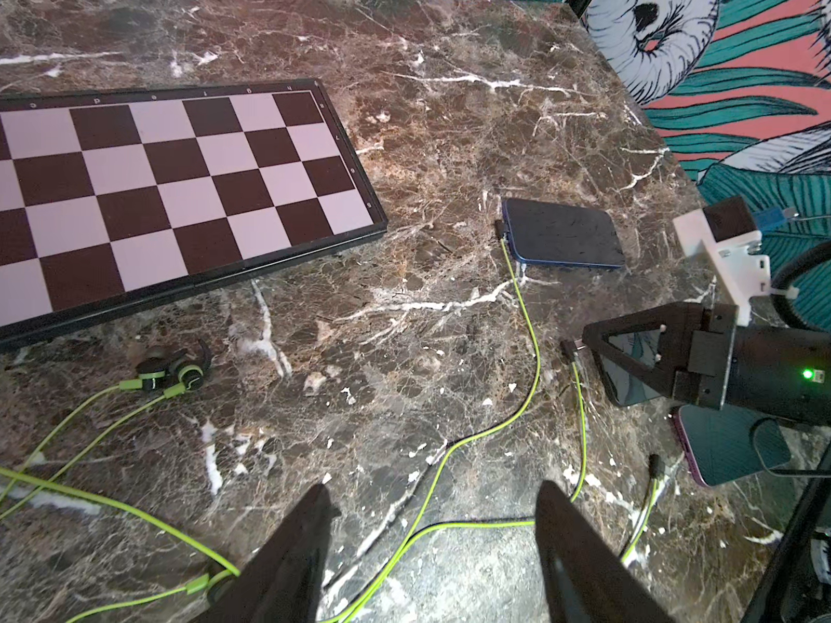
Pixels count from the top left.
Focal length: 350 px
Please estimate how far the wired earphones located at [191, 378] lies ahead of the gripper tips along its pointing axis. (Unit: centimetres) roughly 10.5 cm
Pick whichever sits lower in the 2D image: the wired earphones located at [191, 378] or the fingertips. the fingertips
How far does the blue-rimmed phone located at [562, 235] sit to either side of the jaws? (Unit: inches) 5.6 in to the right
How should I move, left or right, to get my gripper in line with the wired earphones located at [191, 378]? left
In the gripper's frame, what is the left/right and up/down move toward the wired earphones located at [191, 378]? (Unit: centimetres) 14.3 cm to the left; 4.5 cm down
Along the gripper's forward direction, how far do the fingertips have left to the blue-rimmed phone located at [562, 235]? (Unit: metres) roughly 0.308 m
